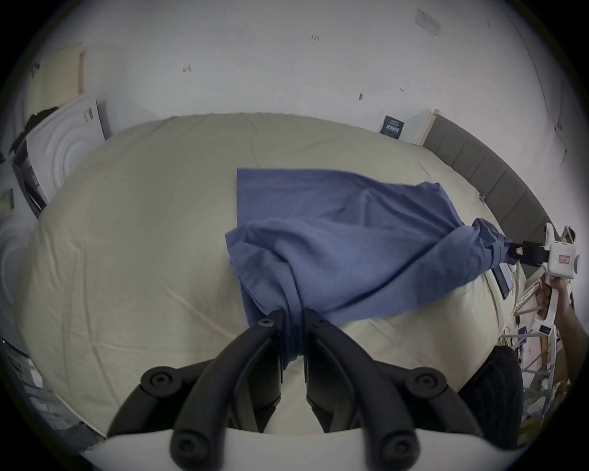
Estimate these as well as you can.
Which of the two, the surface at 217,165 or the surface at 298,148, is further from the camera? The surface at 298,148
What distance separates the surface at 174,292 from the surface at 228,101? Approximately 100.6 centimeters
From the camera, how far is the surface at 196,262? Approximately 20.9 centimeters
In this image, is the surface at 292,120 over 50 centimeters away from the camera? Yep
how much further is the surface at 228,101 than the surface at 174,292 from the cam Approximately 54.9 centimeters
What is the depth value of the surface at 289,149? Approximately 45.6 centimeters
